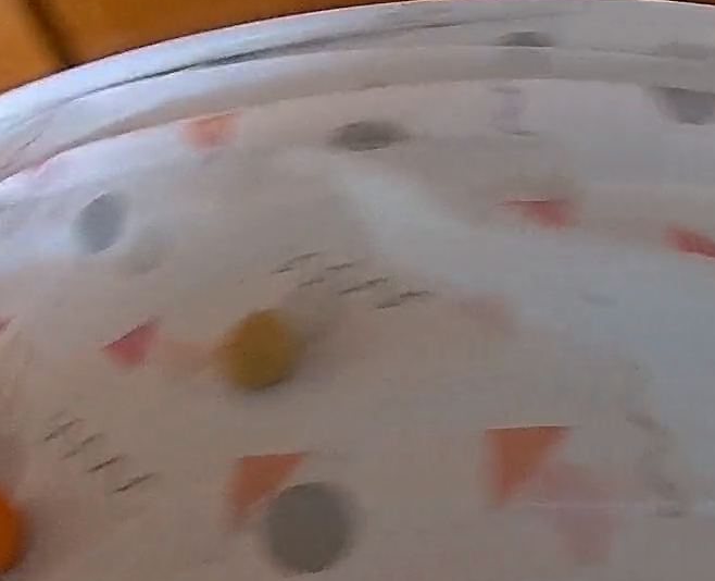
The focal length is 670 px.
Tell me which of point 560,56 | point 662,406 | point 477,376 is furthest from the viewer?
point 560,56

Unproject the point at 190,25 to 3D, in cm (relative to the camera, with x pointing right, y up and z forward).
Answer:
(-10.9, 17.3, 39.8)

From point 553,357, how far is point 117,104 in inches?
12.12

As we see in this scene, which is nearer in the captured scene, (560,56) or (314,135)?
(314,135)

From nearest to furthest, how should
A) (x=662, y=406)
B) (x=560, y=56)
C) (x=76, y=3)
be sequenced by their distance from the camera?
(x=662, y=406) < (x=560, y=56) < (x=76, y=3)

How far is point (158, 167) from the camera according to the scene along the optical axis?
0.311 meters

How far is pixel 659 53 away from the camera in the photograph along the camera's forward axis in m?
0.307

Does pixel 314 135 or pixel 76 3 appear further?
pixel 76 3

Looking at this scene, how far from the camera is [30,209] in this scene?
332 mm

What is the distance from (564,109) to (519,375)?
11.2 cm

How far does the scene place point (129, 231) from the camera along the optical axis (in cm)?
31.0

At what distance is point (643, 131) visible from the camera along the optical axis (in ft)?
0.783

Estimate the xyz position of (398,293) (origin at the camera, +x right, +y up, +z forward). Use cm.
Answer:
(1.5, -0.1, 24.7)

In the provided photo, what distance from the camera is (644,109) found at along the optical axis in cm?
23.8

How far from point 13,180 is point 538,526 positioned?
0.317 meters

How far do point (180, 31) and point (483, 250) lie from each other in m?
0.283

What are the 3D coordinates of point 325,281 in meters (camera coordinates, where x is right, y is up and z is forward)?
(-0.012, 0.004, 0.260)

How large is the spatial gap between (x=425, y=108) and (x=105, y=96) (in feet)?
0.746

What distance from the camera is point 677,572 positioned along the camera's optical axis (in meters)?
0.154

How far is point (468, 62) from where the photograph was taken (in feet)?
1.061

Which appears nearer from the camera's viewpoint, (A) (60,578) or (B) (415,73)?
(A) (60,578)

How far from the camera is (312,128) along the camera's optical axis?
28.7 centimetres

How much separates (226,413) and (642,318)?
143 mm
